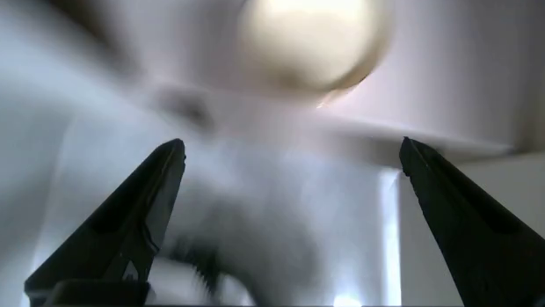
need distance the dish at 314,40 to pixel 65,168
Reply in plain English.
Answer: The direct distance between the dish at 314,40 and pixel 65,168 works out to 29.9 inches.
Determine whether the dish at 314,40 is positioned farther from the camera than pixel 370,207.
Answer: no
Please compute the straight-line distance between pixel 366,295 and pixel 14,109. Reply in plain English.
Answer: The estimated distance from pixel 14,109 to pixel 366,295 is 34.6 inches.
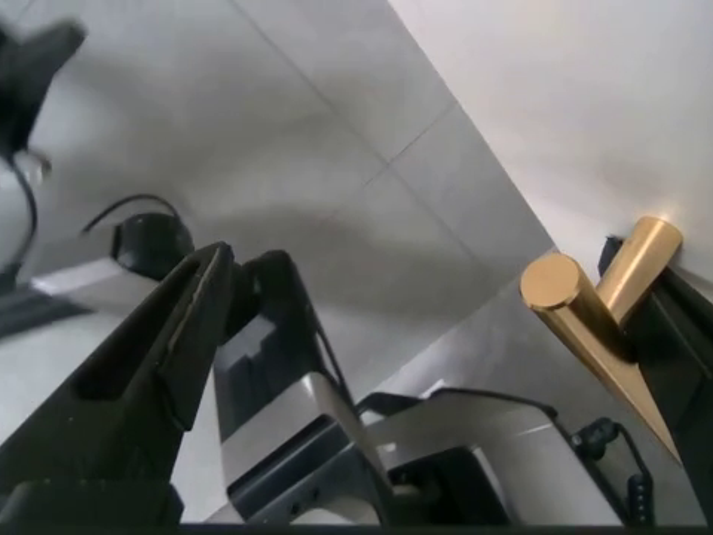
need distance pixel 435,167 to pixel 513,302
Reply in plain English.
Answer: The direct distance between pixel 435,167 and pixel 513,302 works out to 13.6 inches.
Determine whether pixel 345,494 is positioned farther from the camera than pixel 366,122.
Answer: no
Please compute the straight-line distance between pixel 336,210 and pixel 345,494. Reply in plain English.
Answer: The estimated distance from pixel 345,494 to pixel 336,210 is 16.3 inches.
